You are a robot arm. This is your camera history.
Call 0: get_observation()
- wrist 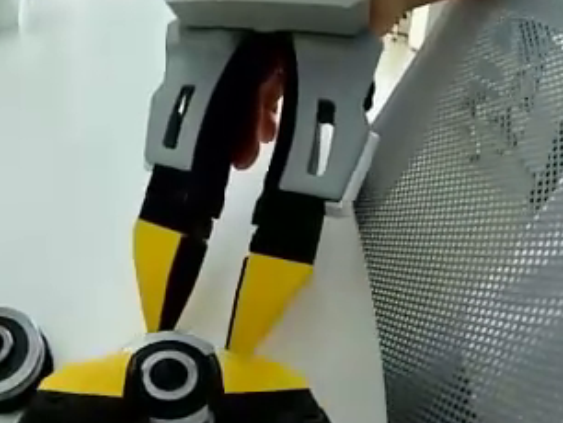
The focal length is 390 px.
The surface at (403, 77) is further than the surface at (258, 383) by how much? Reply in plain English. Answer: 6.5 inches behind.
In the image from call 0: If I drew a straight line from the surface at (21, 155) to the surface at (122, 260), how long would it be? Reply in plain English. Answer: Estimated: 5.6 inches.
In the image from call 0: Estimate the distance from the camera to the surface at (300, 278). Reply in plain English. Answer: 5.0 inches from the camera.
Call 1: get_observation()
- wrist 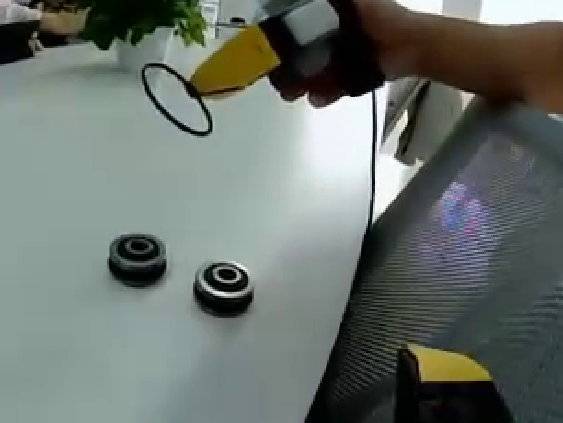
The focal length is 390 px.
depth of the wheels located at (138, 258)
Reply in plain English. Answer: 10.3 inches.
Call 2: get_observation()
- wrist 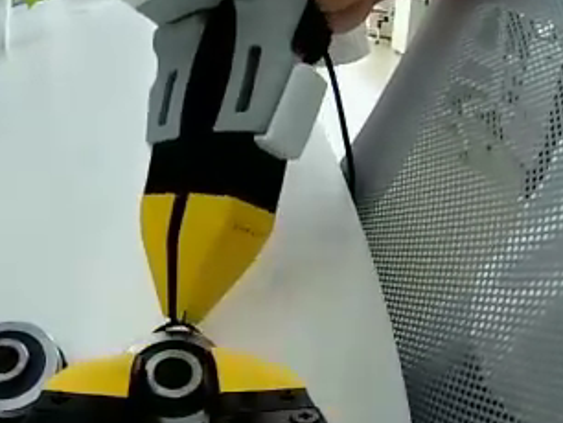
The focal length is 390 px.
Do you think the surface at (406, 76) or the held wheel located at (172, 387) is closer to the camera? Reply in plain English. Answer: The nearer one is the held wheel located at (172, 387).
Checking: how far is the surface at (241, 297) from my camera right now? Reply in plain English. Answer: Approximately 7.0 inches.
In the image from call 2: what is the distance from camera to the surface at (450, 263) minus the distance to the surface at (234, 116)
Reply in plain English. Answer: Estimated 2.1 inches.
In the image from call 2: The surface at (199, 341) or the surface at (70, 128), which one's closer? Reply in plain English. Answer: The nearer one is the surface at (199, 341).
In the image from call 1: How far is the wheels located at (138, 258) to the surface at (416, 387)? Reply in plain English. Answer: It's about 8.6 inches.
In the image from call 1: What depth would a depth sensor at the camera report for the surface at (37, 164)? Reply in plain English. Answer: Close to 15.0 inches.
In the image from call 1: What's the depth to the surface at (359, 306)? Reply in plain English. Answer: The depth is 12.3 inches.
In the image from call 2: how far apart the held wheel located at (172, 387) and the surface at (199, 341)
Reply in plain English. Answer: The distance is about 0.8 inches.
